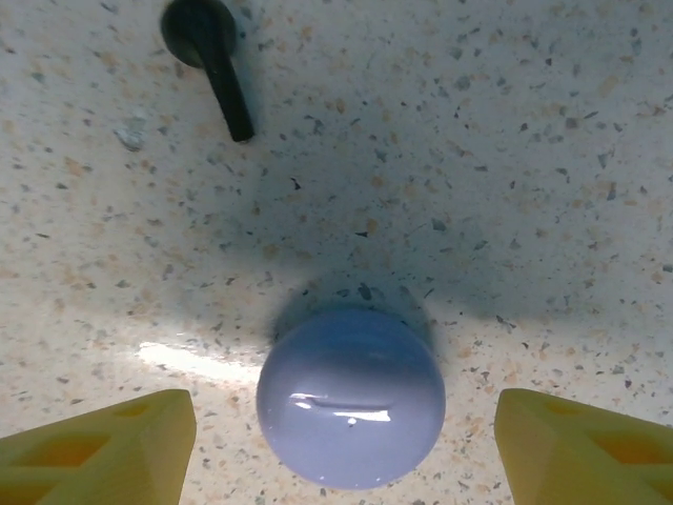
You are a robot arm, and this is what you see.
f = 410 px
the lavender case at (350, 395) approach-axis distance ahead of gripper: 6 millimeters
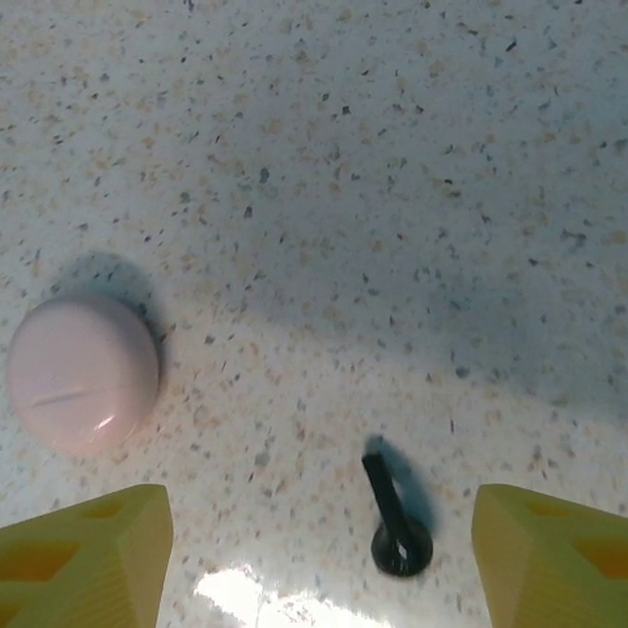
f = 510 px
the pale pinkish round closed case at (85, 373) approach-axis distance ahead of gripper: 56 millimeters
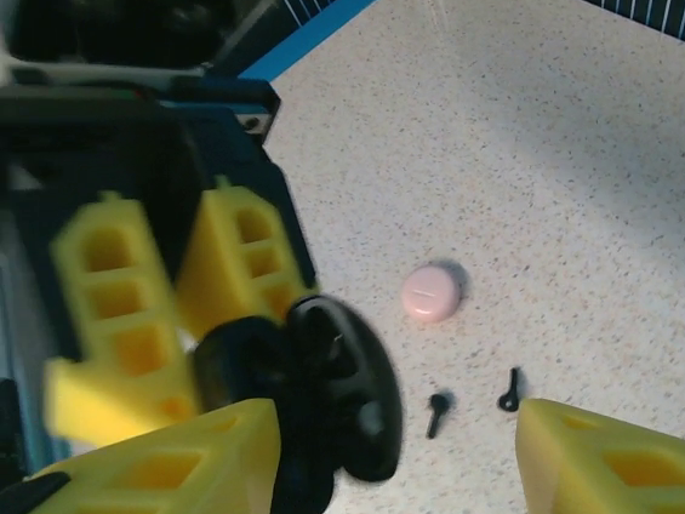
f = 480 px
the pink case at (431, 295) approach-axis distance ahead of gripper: 262 millimeters
